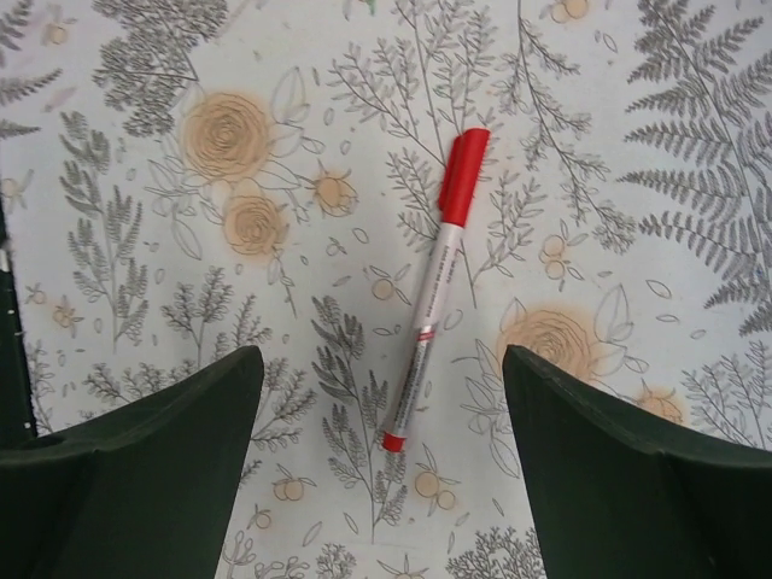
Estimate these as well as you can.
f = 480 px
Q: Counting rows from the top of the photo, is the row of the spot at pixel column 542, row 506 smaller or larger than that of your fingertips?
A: larger
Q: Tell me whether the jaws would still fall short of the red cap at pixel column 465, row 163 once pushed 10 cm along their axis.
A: no
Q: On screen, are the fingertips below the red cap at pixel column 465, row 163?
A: yes
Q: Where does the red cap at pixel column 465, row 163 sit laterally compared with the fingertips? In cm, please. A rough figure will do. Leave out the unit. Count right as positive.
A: 3
